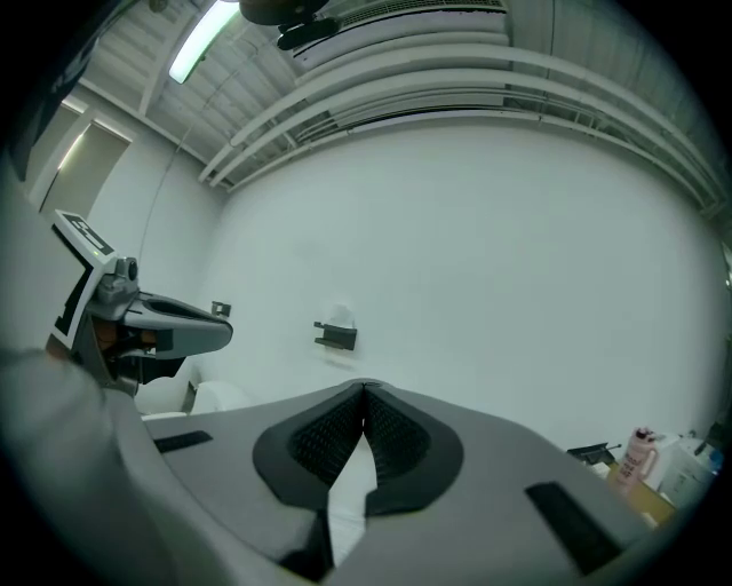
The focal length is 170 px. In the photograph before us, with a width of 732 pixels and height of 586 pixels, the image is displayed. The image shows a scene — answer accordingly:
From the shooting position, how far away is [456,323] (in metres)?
0.602

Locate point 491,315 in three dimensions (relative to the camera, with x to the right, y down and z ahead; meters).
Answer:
(0.466, 0.071, 0.560)

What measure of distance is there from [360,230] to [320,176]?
2.222 feet

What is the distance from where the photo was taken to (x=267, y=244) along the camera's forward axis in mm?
1145

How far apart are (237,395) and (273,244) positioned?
0.975 metres

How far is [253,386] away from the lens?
35.81 inches

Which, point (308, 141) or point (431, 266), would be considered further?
point (308, 141)

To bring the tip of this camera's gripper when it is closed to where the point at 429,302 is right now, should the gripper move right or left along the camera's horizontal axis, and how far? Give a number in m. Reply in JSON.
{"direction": "right", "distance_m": 0.257}

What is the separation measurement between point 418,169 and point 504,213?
1.707 feet

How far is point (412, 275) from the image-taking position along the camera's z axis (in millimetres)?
709

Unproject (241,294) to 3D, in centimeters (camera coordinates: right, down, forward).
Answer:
(-94.0, -1.2, 114.4)

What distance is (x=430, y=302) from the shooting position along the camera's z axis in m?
0.656

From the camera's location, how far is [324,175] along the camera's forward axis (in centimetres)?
109.8

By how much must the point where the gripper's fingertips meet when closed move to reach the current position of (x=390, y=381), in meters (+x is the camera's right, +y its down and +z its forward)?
(0.104, 0.287, 0.536)

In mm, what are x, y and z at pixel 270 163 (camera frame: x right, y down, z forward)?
(-983, -1372, 1381)

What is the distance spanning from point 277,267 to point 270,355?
21.61 inches

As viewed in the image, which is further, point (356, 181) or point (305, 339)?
point (356, 181)

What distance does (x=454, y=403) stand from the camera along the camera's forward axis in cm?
53.5

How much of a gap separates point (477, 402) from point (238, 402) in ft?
3.476

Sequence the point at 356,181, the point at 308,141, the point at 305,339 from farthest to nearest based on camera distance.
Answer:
1. the point at 308,141
2. the point at 356,181
3. the point at 305,339

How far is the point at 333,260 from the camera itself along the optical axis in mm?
878

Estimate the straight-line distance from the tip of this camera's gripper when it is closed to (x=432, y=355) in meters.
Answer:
0.589

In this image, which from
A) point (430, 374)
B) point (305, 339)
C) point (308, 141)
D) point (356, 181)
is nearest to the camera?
point (430, 374)

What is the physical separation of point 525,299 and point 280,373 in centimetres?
119.8

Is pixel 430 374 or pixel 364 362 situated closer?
pixel 430 374

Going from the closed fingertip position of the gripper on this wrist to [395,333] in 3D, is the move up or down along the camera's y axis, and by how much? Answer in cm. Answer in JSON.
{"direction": "down", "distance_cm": 9.8}

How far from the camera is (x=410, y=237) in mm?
751
